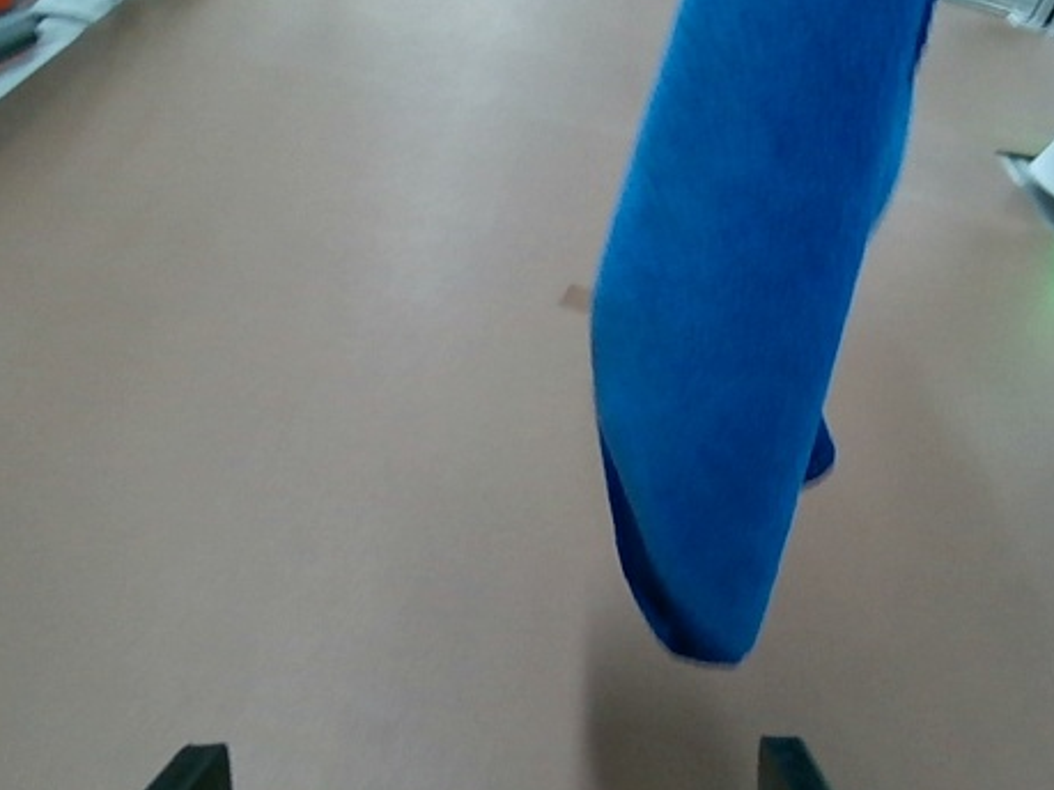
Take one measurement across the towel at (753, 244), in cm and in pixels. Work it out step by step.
Real size ≈ 6.5 cm
Edges: (614, 212), (860, 269)
Size in the image = √((860 − 614)² + (269 − 212)²) = 253 px
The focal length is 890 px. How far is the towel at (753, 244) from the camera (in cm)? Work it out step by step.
Distance = focal length × real size ÷ size in the image = 890 × 6.5 ÷ 253 = 22.9 cm
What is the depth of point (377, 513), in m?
0.467
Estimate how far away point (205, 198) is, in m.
0.646
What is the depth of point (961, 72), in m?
1.231
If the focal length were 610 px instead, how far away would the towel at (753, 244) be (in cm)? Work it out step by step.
Distance = focal length × real size ÷ size in the image = 610 × 6.5 ÷ 253 = 15.7 cm
